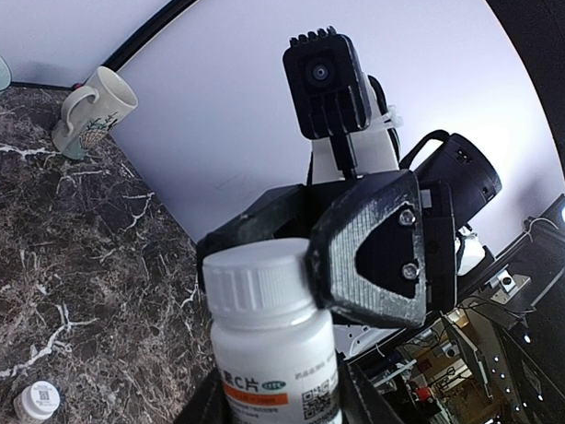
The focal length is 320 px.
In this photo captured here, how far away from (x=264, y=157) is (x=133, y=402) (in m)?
0.55

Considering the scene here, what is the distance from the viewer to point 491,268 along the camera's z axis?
73.8cm

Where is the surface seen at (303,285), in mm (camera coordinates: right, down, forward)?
(5, 16, 69)

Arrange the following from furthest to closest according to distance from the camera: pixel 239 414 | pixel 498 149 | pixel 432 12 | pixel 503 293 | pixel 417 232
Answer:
1. pixel 503 293
2. pixel 498 149
3. pixel 432 12
4. pixel 417 232
5. pixel 239 414

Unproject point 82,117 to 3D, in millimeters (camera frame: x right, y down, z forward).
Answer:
(-299, -141, 392)

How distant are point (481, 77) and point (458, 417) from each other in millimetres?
4804

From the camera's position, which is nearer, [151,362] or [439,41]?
[151,362]

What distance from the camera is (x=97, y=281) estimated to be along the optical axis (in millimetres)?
351

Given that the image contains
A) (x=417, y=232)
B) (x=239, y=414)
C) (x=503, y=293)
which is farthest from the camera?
(x=503, y=293)

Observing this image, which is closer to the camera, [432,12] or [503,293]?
[432,12]

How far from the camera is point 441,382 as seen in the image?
347.3 cm

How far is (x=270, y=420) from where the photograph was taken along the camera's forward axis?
0.220ft

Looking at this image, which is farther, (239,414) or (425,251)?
(425,251)

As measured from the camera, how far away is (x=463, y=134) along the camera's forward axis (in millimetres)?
662

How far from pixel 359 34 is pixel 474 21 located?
1.038 feet

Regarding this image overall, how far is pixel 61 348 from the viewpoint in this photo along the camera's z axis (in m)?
0.24

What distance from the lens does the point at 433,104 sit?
0.65 metres

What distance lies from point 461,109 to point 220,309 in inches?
30.49

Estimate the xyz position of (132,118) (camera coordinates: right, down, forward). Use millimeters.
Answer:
(-358, -223, 673)

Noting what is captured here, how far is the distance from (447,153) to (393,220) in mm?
117

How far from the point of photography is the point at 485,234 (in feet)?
2.40

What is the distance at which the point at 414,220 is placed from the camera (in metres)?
0.12

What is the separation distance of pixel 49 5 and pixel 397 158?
1.768 feet
